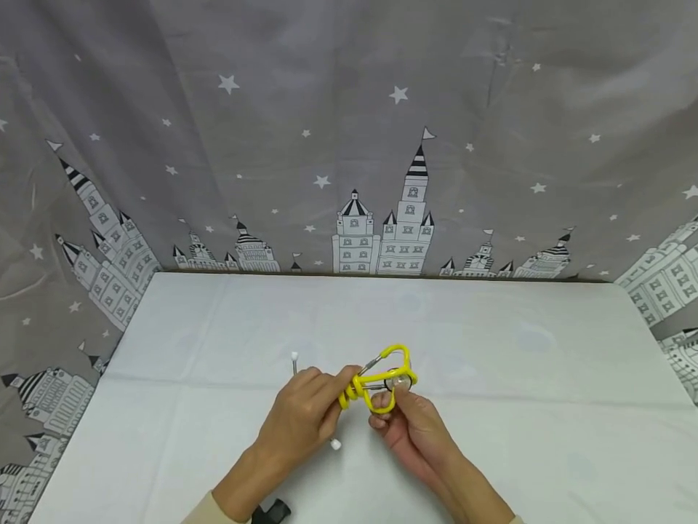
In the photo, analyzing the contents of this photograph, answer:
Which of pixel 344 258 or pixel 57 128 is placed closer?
pixel 57 128

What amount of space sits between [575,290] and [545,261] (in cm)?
13.3

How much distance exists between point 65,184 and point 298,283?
449 millimetres

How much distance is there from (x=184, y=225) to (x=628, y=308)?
89.6cm

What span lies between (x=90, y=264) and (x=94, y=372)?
21.1cm

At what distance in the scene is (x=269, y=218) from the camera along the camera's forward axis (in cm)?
61.9

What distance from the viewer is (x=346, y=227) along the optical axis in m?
0.65

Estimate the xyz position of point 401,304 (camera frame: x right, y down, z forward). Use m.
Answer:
(0.107, 0.097, 0.725)

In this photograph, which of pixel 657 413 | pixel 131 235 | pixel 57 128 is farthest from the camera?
pixel 131 235

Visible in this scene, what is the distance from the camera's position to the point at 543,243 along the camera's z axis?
0.67 m

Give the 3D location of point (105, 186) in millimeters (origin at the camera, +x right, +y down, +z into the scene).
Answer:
(-413, -142, 571)

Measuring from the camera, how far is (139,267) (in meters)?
0.71

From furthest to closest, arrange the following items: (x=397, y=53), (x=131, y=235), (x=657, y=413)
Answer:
(x=131, y=235)
(x=657, y=413)
(x=397, y=53)

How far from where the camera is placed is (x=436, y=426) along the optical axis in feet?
1.47

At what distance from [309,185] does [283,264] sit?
235 mm

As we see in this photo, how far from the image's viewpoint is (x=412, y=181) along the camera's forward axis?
1.907ft

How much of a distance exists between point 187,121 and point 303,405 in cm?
43.3

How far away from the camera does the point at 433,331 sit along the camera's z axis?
0.68 m

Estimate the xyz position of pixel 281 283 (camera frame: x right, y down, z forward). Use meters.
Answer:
(-0.149, 0.053, 0.760)

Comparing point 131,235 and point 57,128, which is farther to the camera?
point 131,235

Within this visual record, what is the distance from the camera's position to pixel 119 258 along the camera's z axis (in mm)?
646

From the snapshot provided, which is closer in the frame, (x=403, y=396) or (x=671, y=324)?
(x=403, y=396)

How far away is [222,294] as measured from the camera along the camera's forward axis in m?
0.74
